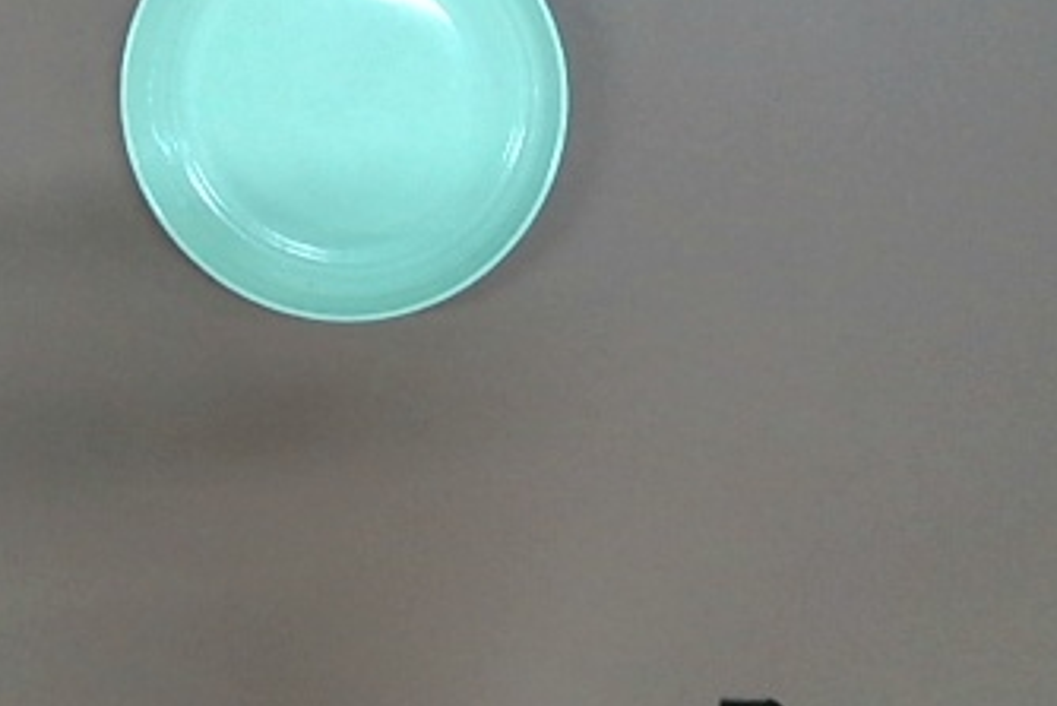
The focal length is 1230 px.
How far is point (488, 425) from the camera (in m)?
0.60
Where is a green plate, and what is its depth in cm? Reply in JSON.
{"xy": [349, 96], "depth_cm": 56.2}
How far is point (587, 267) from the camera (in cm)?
58.0
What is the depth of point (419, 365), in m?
0.59
